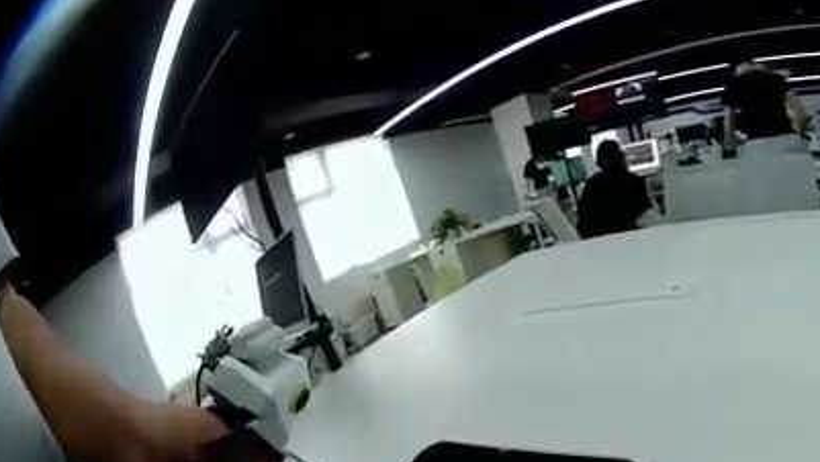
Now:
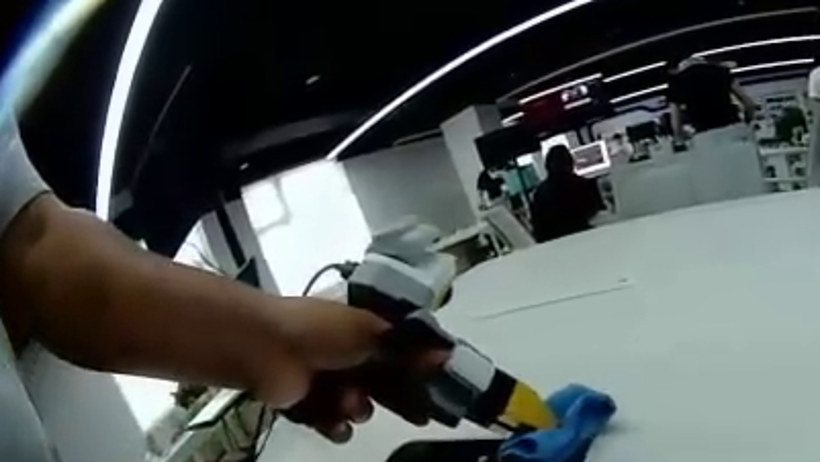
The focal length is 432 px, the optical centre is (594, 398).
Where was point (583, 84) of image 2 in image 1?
[637, 81]
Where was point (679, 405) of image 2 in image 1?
[732, 436]
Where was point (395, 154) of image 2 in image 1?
[443, 135]
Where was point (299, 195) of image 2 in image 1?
[343, 169]
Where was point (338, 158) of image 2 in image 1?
[385, 135]
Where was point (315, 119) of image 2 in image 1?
[363, 95]
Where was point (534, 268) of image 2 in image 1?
[577, 266]
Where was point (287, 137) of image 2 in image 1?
[333, 111]
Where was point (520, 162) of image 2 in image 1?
[568, 154]
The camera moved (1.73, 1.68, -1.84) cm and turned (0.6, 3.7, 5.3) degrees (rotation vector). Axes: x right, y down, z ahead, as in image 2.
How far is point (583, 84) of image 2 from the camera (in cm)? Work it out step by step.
Same point in image 1: (637, 81)
Lens distortion: too large to triangulate
Depth ≈ 261.2 cm
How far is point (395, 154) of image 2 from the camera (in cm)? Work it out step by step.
Same point in image 1: (443, 135)
Lens distortion: too large to triangulate
Depth ≈ 473.7 cm
